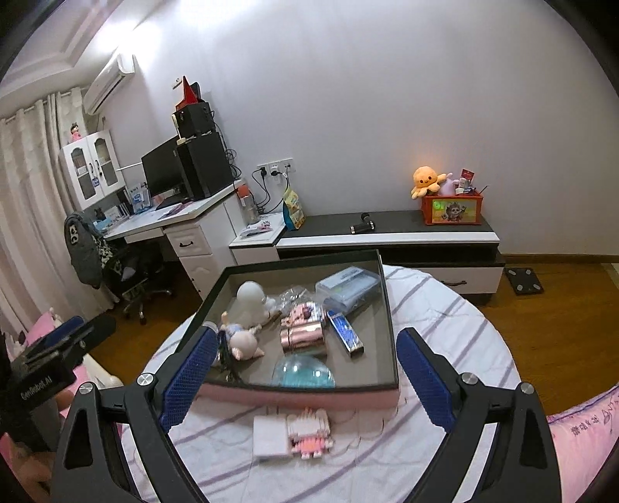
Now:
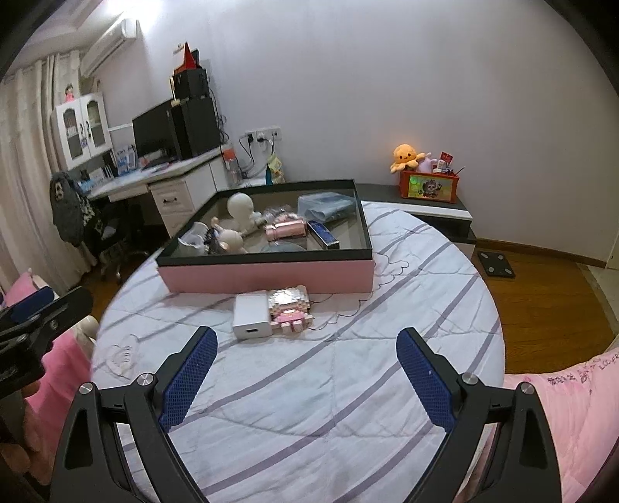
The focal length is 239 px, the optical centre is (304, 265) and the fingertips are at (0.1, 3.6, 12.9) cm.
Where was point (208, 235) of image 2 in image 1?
[218, 340]
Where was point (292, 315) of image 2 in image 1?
[312, 446]
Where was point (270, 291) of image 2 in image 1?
[289, 417]
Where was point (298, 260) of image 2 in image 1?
[318, 392]
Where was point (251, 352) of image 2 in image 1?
[273, 474]
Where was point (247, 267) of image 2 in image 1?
[262, 394]
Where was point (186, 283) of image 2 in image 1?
[202, 392]
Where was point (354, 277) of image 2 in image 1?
[379, 401]
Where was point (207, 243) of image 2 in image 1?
[219, 349]
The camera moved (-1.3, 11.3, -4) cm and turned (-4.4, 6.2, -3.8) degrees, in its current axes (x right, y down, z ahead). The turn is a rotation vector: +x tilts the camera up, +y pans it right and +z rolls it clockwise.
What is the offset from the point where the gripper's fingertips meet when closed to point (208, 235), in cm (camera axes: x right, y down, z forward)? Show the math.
Match in image 1: (218, 340)
Lens distortion: too large to triangulate
Depth ≈ 32.6 cm
Right of the camera ≈ -13.9 cm
Down from the camera ≈ -4.3 cm
From the fingertips = (right, down, depth) - fingertips = (-13.9, -4.3, 32.6) - (0.1, 3.6, 12.9) = (-14.0, -7.9, 19.7) cm
Between the fingers? no
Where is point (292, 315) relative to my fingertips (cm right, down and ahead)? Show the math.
Match in image 1: (312, 446)
Lens distortion: too large to triangulate
Depth ≈ 23.9 cm
Right of the camera = (x - centre x) · depth / focal length = (292 - 304) · 23.9 / 239 = -1.2 cm
Down from the camera = (y - centre y) · depth / focal length = (315 - 265) · 23.9 / 239 = 5.0 cm
From the fingertips = (right, down, depth) - fingertips = (-1.2, 5.0, 23.9) - (0.1, 3.6, 12.9) = (-1.3, 1.4, 11.0) cm
Between the fingers? no
